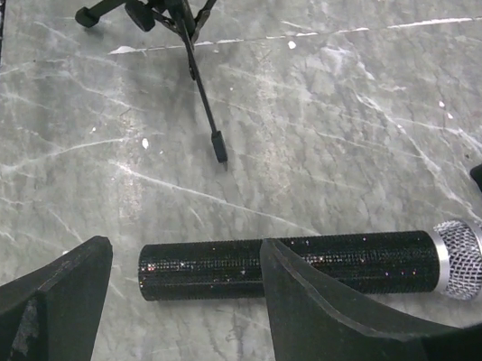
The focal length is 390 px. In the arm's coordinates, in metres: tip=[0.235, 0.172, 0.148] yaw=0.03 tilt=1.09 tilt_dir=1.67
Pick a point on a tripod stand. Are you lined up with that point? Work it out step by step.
Tripod stand: at (175, 5)
Going straight down, the gripper lands at: (209, 263)
Offset right in the image ≈ -0.020 m
Offset up in the image ≈ 0.171 m
Image right, in the arm's axes = (cos(yaw), sin(yaw)) = (cos(0.03), sin(0.03)) = (1.000, 0.030)
Image up, in the arm's axes = (-sin(yaw), cos(yaw)) = (-0.030, 1.000)
Move = offset right · image right + offset up · image up = -0.020 · (1.000, 0.030) + 0.171 · (-0.030, 1.000) = (-0.025, 0.170) m
New position = tip + move = (0.235, 0.172) + (-0.025, 0.170) = (0.210, 0.342) m
Length of the move = √((-0.025)² + 0.170²) = 0.172 m
Lined up (within 0.02 m)? 0.172 ≥ 0.02, so no
